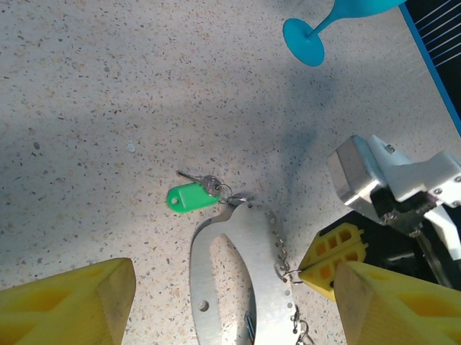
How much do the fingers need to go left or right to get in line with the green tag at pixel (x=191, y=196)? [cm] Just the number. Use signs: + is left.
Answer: 3.7
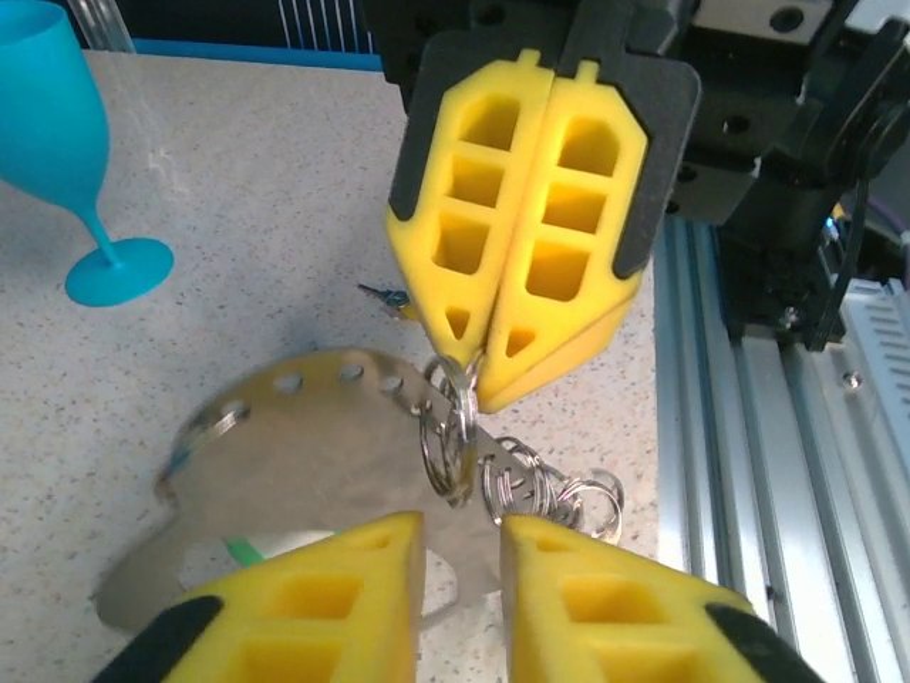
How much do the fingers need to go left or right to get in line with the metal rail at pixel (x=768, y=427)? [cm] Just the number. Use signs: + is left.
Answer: -17.1
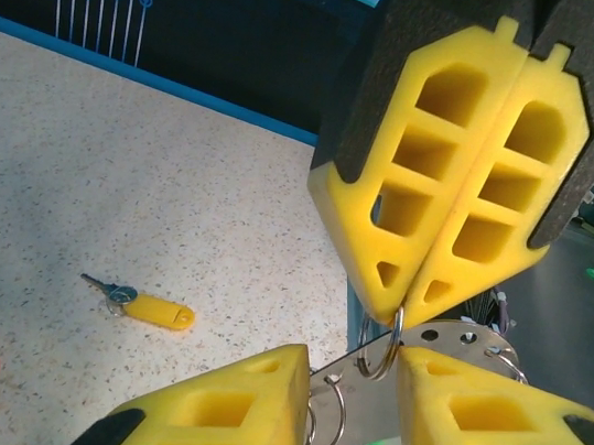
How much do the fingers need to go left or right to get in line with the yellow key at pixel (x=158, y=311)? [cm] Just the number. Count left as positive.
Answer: 13.6
